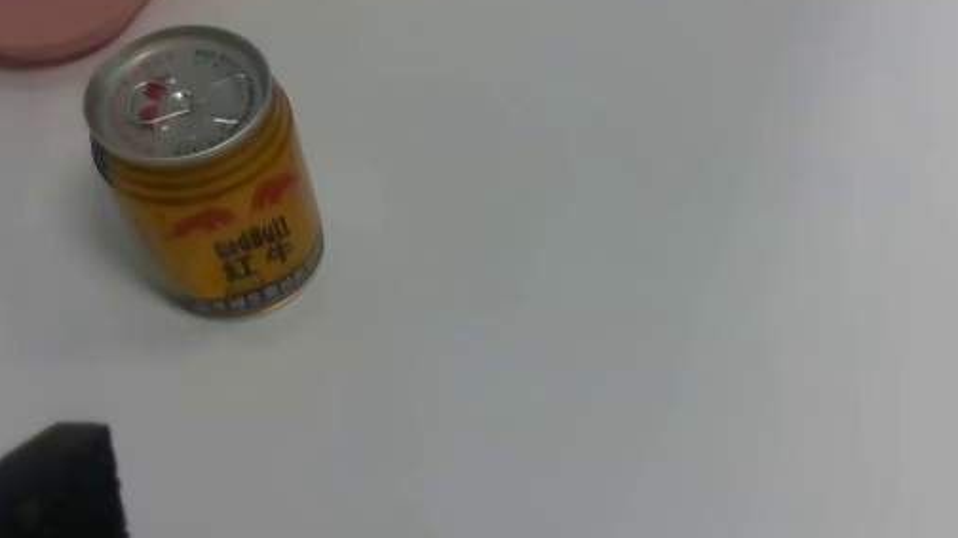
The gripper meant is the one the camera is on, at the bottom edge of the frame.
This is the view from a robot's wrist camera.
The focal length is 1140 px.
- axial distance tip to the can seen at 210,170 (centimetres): 24.9
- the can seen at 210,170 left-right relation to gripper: left
